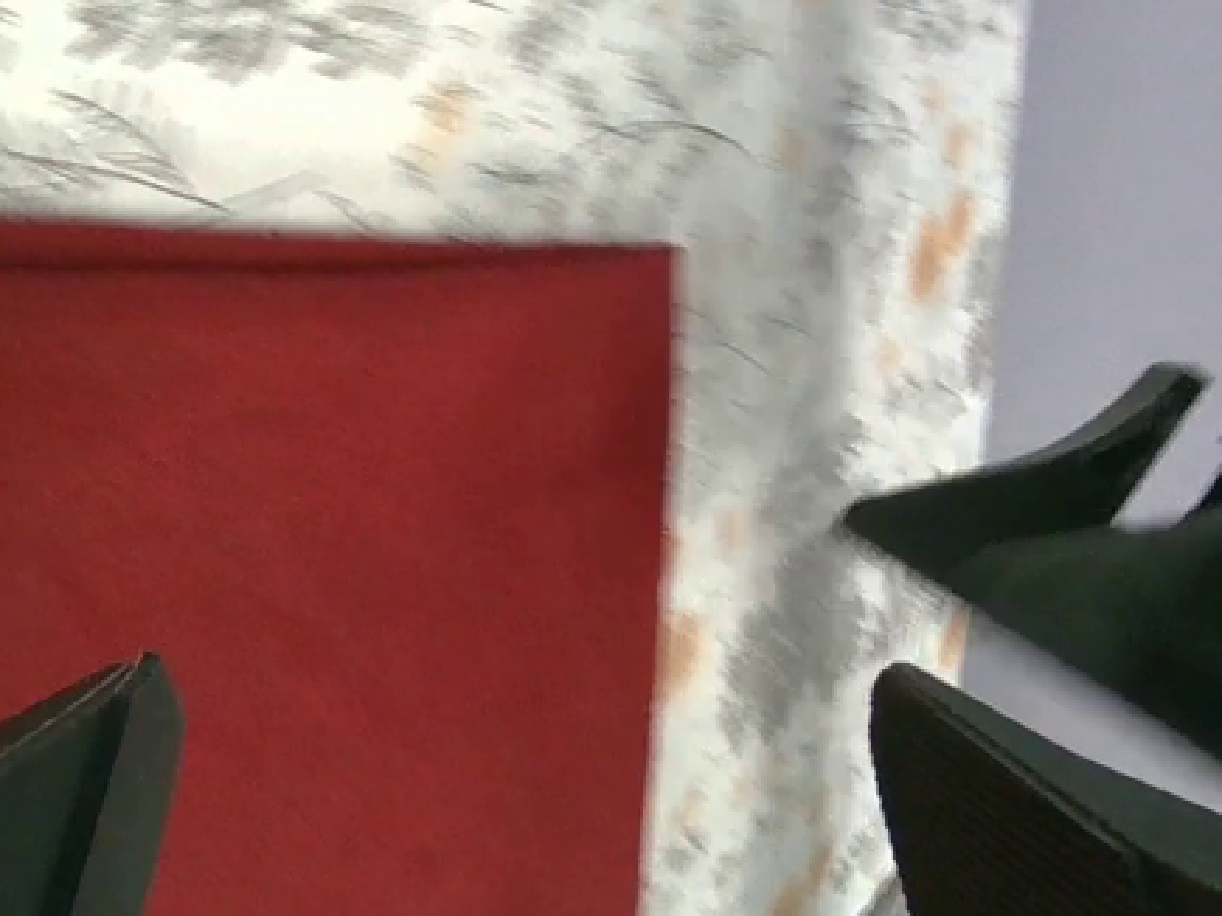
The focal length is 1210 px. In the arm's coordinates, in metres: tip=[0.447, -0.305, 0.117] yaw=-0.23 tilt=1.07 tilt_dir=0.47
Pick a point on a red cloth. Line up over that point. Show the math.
Red cloth: pixel (273, 456)
Where the gripper would land: (41, 541)
Offset right in the image: about 0.053 m
Offset up in the image: about 0.005 m
Image right, in the arm's axes = (cos(yaw), sin(yaw)) = (cos(-0.23), sin(-0.23)) = (0.974, -0.228)
Image up, in the arm's axes = (-sin(yaw), cos(yaw)) = (0.228, 0.974)
Move = offset right * image right + offset up * image up = 0.053 * (0.974, -0.228) + 0.005 * (0.228, 0.974) = (0.053, -0.007) m
New position = tip + move = (0.447, -0.305) + (0.053, -0.007) = (0.500, -0.312) m
Distance to move = sqrt(0.053^2 + (-0.007)^2) = 0.053 m
Lined up before the move (within 0.02 m)? 0.053 >= 0.02, so no
